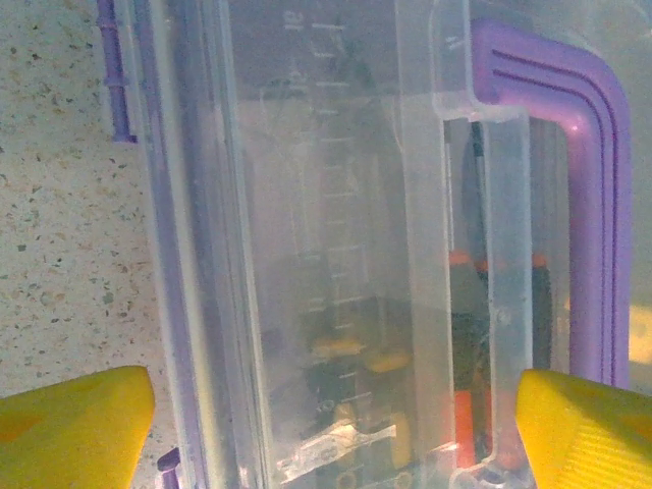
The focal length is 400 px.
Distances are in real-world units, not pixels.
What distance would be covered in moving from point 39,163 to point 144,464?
0.471 feet

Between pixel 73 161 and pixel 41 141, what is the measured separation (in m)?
0.014

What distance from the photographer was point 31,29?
15.5cm

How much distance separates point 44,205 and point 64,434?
13.1cm

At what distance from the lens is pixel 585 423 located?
0.224ft

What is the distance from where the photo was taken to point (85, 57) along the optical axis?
0.164 metres

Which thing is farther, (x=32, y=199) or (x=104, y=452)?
(x=32, y=199)

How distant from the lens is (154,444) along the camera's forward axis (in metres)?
0.187

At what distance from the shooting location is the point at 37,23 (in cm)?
15.6

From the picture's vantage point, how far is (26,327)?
0.543 feet

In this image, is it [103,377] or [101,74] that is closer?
[103,377]

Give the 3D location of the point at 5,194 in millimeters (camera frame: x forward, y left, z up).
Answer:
(159, 130, 20)

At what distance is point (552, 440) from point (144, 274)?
16.5 centimetres

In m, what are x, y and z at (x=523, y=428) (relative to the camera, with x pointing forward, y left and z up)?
(0.090, -0.045, -0.042)

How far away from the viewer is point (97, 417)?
2.92 inches

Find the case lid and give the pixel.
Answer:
(306, 255)

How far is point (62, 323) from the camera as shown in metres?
0.170
